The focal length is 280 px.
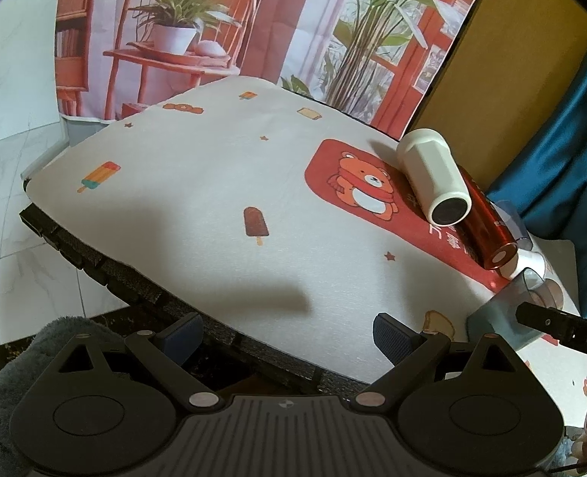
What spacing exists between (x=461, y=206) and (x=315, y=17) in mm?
577

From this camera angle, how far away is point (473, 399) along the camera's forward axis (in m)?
0.052

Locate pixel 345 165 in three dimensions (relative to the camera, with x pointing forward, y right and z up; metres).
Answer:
(0.388, 0.074, 0.104)

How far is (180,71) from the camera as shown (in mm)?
665

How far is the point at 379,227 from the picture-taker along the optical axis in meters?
0.314

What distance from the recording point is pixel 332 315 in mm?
217

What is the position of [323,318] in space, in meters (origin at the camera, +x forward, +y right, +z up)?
(0.213, 0.024, -0.062)

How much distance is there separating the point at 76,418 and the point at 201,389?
3.4cm

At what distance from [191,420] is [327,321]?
172 millimetres

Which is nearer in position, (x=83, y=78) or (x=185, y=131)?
(x=185, y=131)

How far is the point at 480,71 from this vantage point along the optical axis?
0.498m

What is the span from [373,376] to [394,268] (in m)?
0.121

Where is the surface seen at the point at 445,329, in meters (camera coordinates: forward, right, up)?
(0.245, 0.154, -0.090)

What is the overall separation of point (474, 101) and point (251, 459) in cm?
78.9

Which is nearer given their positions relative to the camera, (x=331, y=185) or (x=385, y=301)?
(x=385, y=301)

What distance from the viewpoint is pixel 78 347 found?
7.0cm

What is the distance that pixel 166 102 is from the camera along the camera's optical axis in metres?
0.367

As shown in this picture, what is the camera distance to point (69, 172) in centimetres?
21.6

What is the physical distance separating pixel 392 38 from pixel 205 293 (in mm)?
726

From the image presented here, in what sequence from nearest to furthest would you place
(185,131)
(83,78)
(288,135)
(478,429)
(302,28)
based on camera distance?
(478,429), (185,131), (288,135), (302,28), (83,78)

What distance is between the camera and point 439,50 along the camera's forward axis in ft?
1.794

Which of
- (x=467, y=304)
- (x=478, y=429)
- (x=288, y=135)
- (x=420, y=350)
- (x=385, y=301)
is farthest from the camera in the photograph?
(x=288, y=135)
